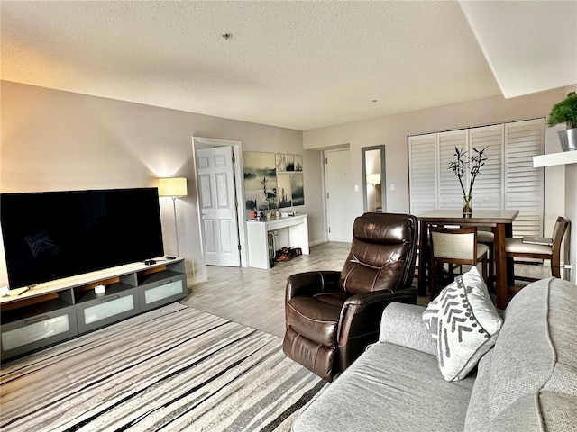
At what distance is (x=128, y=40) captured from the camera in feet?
7.63

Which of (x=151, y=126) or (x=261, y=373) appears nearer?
(x=261, y=373)

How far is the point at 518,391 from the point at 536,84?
2.72m

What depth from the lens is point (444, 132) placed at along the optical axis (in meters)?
5.04

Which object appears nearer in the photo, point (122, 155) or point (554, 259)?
point (554, 259)

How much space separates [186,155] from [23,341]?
2.66 metres

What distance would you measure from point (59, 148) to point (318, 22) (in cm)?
275

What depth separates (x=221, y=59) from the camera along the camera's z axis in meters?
2.74

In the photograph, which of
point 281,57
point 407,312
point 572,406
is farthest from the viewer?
point 281,57

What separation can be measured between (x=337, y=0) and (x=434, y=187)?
3960 millimetres

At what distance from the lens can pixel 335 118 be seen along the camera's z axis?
5.52 meters

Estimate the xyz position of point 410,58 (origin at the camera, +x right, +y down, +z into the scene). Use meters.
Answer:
(1.11, -1.43, 2.92)

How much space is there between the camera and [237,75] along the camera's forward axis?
10.3ft

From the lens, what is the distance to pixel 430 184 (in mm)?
5250

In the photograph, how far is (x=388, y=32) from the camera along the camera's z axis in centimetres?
240

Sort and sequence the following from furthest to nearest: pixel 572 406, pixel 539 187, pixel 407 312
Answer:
pixel 539 187
pixel 407 312
pixel 572 406

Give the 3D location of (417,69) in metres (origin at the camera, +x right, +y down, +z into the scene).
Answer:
(1.30, -1.47, 3.24)

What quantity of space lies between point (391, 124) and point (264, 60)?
11.1 ft

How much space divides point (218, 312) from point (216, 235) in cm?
226

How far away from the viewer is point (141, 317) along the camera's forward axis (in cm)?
337

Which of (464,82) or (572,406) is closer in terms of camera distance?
(572,406)

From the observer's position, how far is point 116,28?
2.14m

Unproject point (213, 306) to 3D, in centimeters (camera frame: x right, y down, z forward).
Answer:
(-84, 101, 358)
